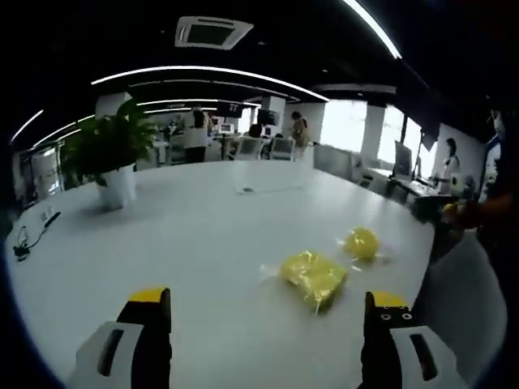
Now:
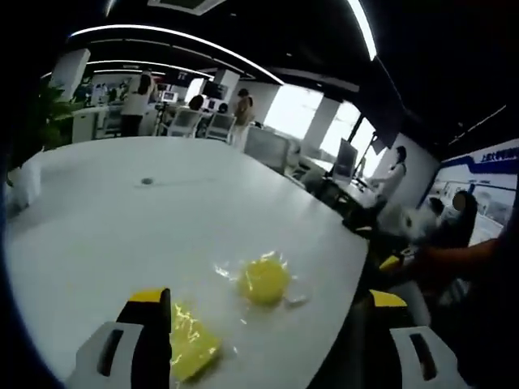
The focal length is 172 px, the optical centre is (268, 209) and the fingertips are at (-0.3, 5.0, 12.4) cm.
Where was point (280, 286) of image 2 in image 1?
[376, 248]
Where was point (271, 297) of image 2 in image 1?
[372, 250]
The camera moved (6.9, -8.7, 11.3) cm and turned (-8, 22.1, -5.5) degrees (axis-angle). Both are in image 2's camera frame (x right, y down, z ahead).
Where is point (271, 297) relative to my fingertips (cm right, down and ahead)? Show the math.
Same point in image 1: (372, 250)
Lens distortion: large, but it has little effect on this depth
Corrected for the turn = (372, 250) rotated by (8, -22.1, 5.5) degrees = (292, 227)
Disparity in y = 227 - 297 = -70 px
Pixels from centre = 227 - 209 = 18 px
Depth = (focal length * move down - pixels from centre * move ahead) / disparity = (172 * (-8.7) - 18 * 11.3) / (-70) = (-1496.4 - 203.4) / (-70) = -1699.8 / (-70) = 24.3 cm
Right of the camera ~ 0.5 cm
Down from the camera ~ 13.8 cm
Offset = (right, down, depth) - fingertips = (0.5, 13.8, 24.3) - (-0.3, 5.0, 12.4) = (0.8, 8.8, 11.9) cm
Between the fingers? no
